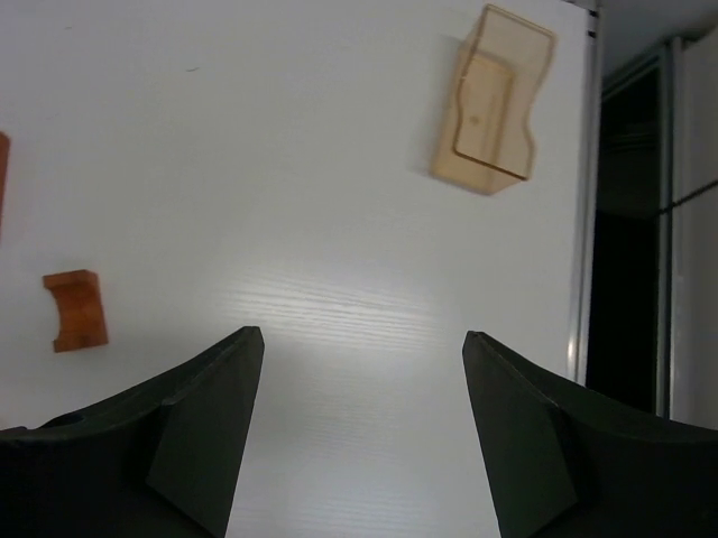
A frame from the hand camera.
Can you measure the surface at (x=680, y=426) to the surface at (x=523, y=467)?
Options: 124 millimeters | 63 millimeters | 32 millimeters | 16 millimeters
32 millimeters
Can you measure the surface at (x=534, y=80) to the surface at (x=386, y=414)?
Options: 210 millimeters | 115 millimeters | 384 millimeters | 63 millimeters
384 millimeters
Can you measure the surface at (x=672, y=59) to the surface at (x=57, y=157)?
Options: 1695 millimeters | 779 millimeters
779 millimeters
